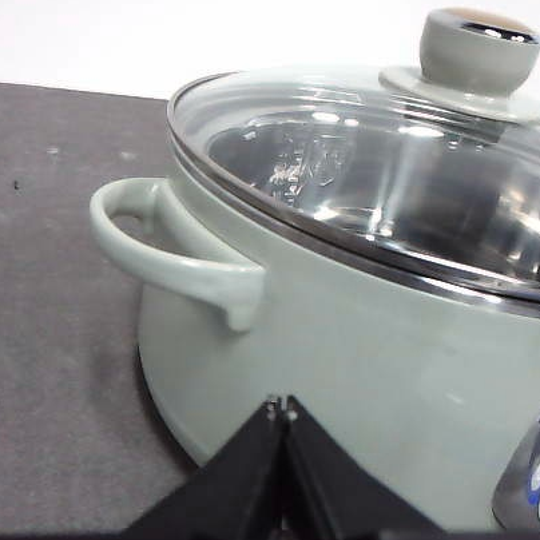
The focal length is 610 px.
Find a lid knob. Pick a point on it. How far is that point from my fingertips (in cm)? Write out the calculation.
Where the fingertips would meet: pixel (280, 416), depth ~ 13.3 cm
Lid knob: pixel (480, 52), depth ~ 23.0 cm
Forward = object depth - fingertip depth = 23.0 - 13.3 = 9.7 cm
Right of the fingertips ~ 7.5 cm
Down from the fingertips ~ -11.8 cm
Straight-line distance = sqrt(forward**2 + right**2 + down**2) = sqrt(9.7**2 + 7.5**2 + (-11.8)**2) = 17.0 cm
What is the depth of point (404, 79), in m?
0.253
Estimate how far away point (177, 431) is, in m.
0.260
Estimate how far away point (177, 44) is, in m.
0.716
